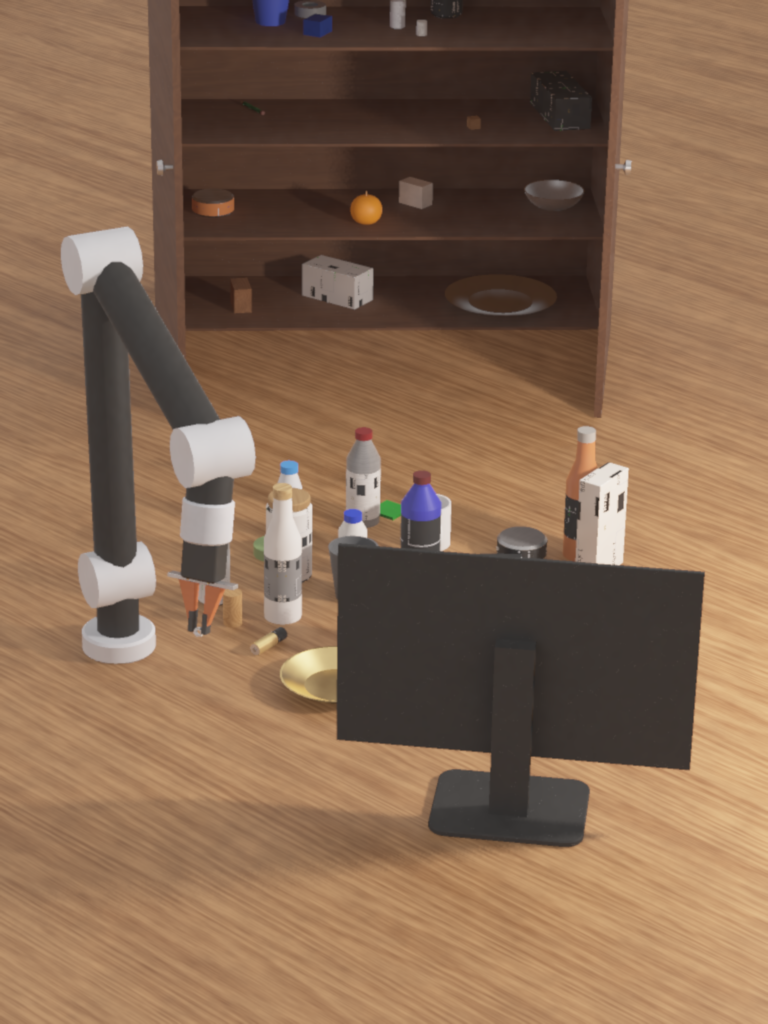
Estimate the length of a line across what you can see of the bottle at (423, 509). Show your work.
Real size ≈ 6.5 cm
Edge pixels: (401, 509), (440, 510)
Size in the image = √((440 − 401)² + (510 − 509)²) = 39 px
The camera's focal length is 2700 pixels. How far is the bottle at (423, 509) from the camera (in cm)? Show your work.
Depth = focal length × real size / size in the image = 2700 × 6.5 / 39 = 450.0 cm
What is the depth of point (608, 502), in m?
4.450
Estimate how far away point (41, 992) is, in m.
3.447
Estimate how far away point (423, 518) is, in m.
4.450
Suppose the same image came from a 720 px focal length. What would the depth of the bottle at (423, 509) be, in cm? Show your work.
Depth = focal length × real size / size in the image = 720 × 6.5 / 39 = 120.0 cm
